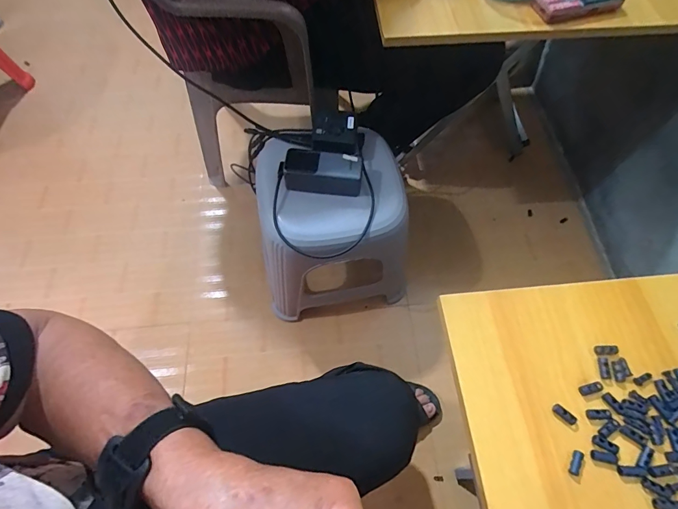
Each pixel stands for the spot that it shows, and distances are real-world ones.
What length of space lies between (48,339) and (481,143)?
120.8cm

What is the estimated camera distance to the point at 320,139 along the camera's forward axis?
669mm

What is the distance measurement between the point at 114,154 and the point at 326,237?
864 mm

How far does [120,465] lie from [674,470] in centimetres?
39.7

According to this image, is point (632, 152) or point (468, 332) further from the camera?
point (632, 152)

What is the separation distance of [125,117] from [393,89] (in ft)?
3.11

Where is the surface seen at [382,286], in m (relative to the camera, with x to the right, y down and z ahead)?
(0.094, 0.069, 0.825)

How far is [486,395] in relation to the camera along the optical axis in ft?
1.10

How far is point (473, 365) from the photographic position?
1.125ft

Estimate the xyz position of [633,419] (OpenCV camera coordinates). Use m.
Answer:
(0.245, 0.137, 0.319)

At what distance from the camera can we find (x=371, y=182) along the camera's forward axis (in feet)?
2.25

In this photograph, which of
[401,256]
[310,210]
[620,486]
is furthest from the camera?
[401,256]

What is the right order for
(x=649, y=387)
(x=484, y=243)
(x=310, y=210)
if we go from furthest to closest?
(x=484, y=243) > (x=310, y=210) > (x=649, y=387)

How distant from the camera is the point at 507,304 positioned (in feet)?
1.20

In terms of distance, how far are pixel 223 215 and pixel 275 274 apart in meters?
0.37

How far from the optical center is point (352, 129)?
0.68 m

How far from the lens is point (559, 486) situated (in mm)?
303

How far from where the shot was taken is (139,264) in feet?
2.98

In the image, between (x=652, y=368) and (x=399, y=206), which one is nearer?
(x=652, y=368)

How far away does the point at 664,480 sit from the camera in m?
0.30

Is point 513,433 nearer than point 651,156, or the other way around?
point 513,433

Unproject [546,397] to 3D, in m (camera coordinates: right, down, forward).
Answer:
(0.180, 0.124, 0.333)

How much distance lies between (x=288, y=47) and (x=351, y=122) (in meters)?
0.18
